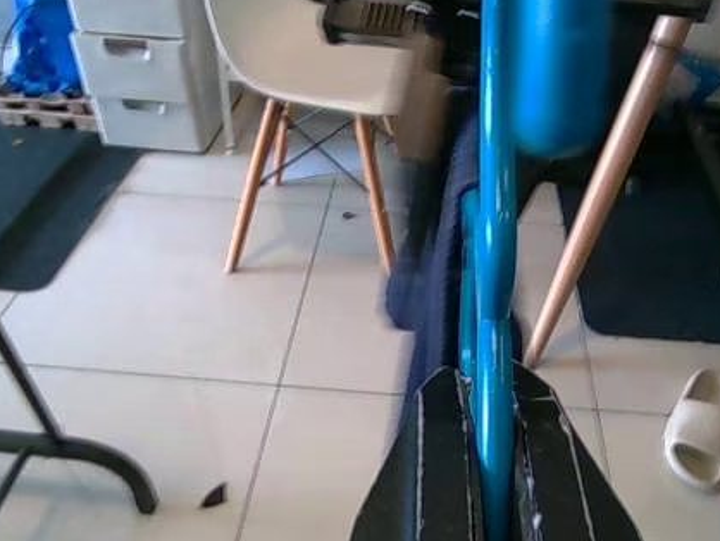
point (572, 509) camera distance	2.8 inches.
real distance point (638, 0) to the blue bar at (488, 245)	4.8 inches.
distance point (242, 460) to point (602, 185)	27.3 inches.
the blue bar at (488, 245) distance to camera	3.2 inches.
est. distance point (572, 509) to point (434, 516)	0.6 inches.
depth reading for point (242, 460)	43.7 inches.
